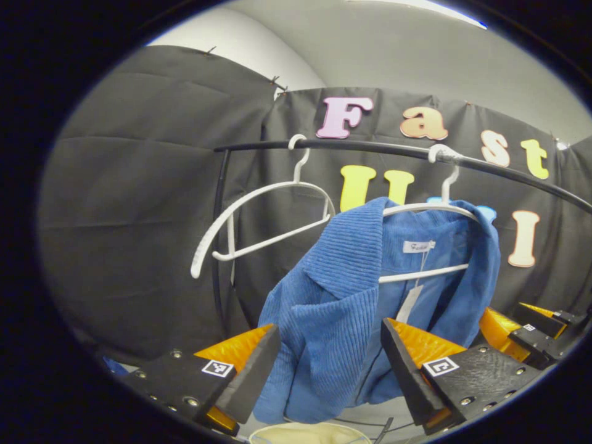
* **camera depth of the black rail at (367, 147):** 26 centimetres
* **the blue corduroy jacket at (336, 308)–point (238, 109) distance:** 125 centimetres
